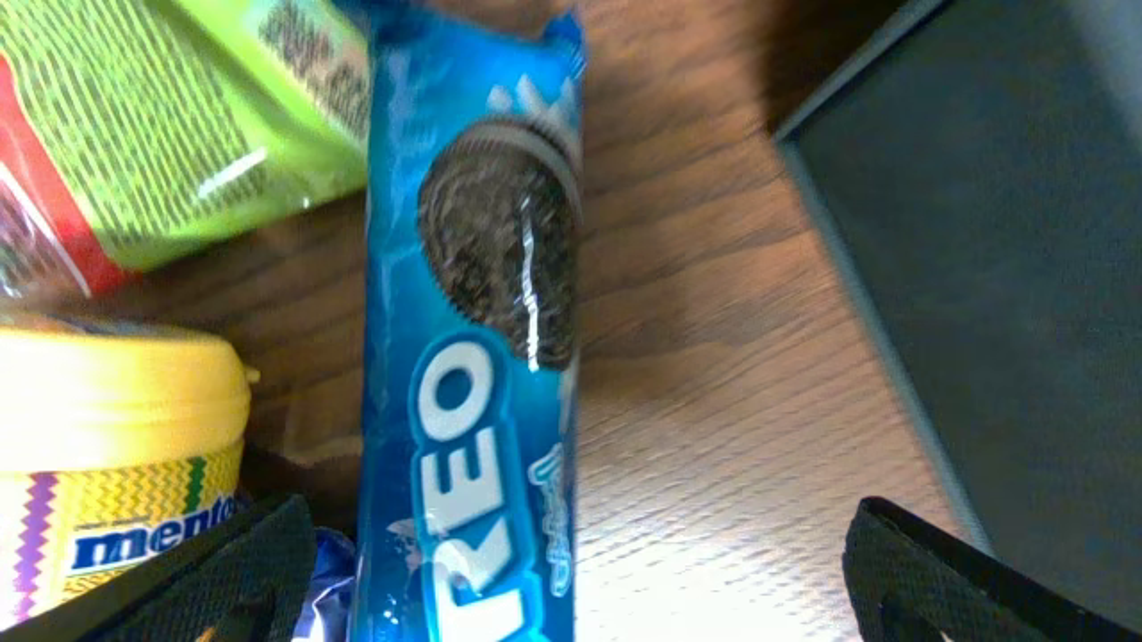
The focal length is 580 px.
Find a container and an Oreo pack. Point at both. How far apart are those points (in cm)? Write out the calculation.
Container: at (125, 393), depth ≈ 9.4 cm
Oreo pack: at (466, 559), depth ≈ 10.2 cm
Gap across the image ≈ 6.2 cm
Depth gap = 10.2 - 9.4 = 0.8 cm
Straight-line distance = √(gap across the image² + depth gap²) = √(6.2² + 0.8²) = 6.3 cm
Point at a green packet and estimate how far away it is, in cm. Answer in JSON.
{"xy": [184, 104], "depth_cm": 11.8}
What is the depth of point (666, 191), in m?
0.145
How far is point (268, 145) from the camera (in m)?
0.123
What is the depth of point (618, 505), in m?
0.144
